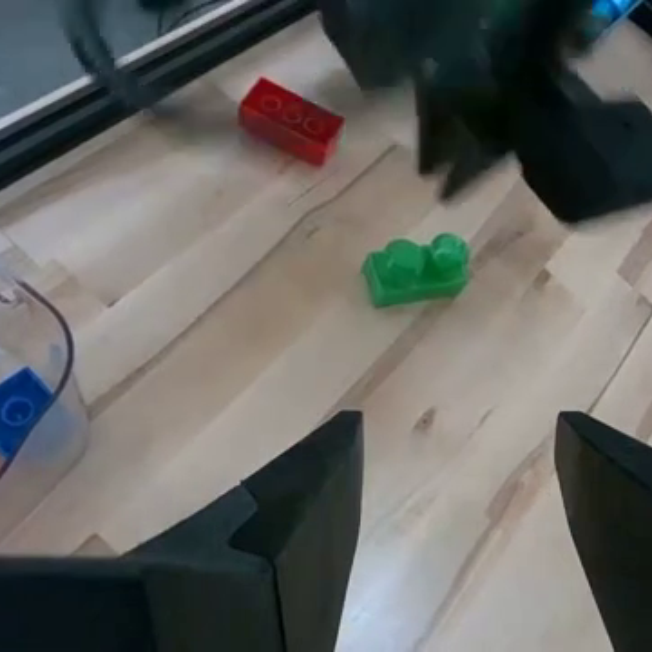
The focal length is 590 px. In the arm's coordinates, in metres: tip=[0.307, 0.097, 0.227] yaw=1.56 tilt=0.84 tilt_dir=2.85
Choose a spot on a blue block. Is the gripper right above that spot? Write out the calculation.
Blue block: pixel (2, 410)
Spot straight below the gripper: (298, 552)
Error right in the picture ≈ -0.150 m
Error up in the picture ≈ 0.057 m
Picture right, in the arm's axes = (cos(yaw), sin(yaw)) = (cos(1.56), sin(1.56)) = (0.011, 1.000)
Picture up, in the arm's axes = (-sin(yaw), cos(yaw)) = (-1.000, 0.011)
Move = error right · picture right + error up · picture up = -0.150 · (0.011, 1.000) + 0.057 · (-1.000, 0.011) = (-0.059, -0.149) m
Target = tip + move = (0.307, 0.097) + (-0.059, -0.149) = (0.248, -0.052) m
Length of the move = √((-0.059)² + (-0.149)²) = 0.160 m
Lined up (within 0.02 m)? 0.160 ≥ 0.02, so no
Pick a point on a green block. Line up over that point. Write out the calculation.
Green block: pixel (413, 272)
Spot straight below the gripper: (298, 552)
Error right in the picture ≈ 0.054 m
Error up in the picture ≈ 0.167 m
Picture right, in the arm's axes = (cos(yaw), sin(yaw)) = (cos(1.56), sin(1.56)) = (0.011, 1.000)
Picture up, in the arm's axes = (-sin(yaw), cos(yaw)) = (-1.000, 0.011)
Move = error right · picture right + error up · picture up = 0.054 · (0.011, 1.000) + 0.167 · (-1.000, 0.011) = (-0.166, 0.056) m
Target = tip + move = (0.307, 0.097) + (-0.166, 0.056) = (0.141, 0.153) m
Length of the move = √((-0.166)² + 0.056²) = 0.175 m
Lined up to begin with (within 0.02 m)? 0.175 ≥ 0.02, so no
